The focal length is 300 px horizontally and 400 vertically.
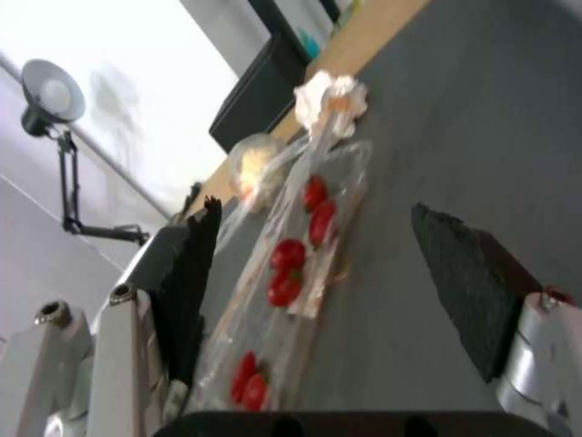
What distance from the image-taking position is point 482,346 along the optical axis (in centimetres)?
9.1

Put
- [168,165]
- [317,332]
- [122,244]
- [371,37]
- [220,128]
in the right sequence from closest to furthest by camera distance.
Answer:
[317,332], [371,37], [220,128], [168,165], [122,244]

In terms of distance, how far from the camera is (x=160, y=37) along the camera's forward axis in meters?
0.741

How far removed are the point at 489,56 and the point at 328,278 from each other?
19.4 cm

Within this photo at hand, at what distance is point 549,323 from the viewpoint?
0.236 ft

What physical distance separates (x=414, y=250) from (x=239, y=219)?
282 millimetres

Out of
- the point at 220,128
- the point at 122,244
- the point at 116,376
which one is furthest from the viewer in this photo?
the point at 122,244

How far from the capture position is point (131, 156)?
982mm

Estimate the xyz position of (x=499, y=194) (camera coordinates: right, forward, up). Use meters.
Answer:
(0.128, 0.181, 0.011)

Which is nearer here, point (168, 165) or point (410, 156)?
point (410, 156)

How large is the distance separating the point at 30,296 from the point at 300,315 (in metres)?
1.151

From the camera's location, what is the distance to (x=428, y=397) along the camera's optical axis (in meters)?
0.158

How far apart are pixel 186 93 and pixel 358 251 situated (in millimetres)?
717

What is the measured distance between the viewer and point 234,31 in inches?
32.01

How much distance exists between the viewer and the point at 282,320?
282mm

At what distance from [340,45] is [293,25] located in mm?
507

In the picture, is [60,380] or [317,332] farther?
[317,332]

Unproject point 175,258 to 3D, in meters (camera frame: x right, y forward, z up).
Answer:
(-0.038, 0.095, -0.010)

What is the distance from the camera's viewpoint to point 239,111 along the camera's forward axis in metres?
0.631

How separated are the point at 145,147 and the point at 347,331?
921mm

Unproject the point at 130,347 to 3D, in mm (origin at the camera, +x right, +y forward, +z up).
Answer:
(-37, 66, -22)

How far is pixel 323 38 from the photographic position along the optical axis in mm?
1163

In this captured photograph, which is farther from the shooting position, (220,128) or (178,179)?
(178,179)
